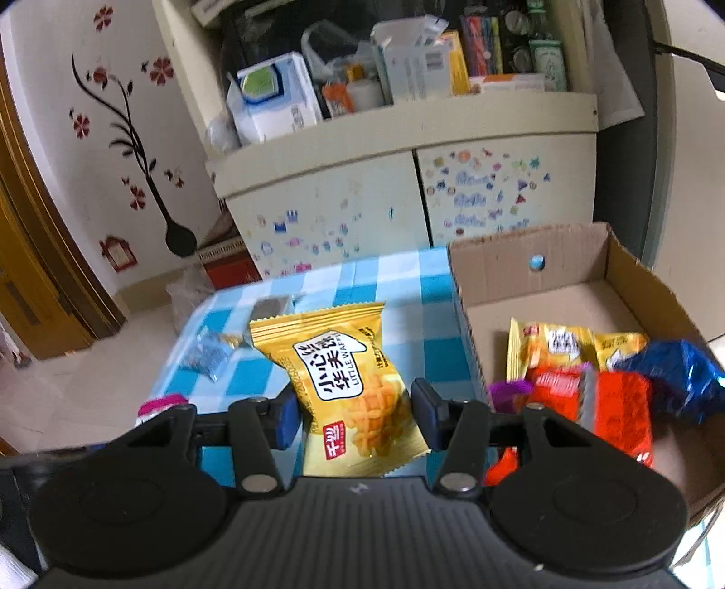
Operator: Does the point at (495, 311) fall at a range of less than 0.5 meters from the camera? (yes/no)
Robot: yes
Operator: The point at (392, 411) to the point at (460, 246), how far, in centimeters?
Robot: My estimate is 22.2 centimeters.
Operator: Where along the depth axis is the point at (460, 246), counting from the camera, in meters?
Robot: Approximately 0.304 meters.
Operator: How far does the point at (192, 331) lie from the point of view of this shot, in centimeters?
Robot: Maybe 47.0 centimeters.
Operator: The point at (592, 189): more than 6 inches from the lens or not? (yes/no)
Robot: yes
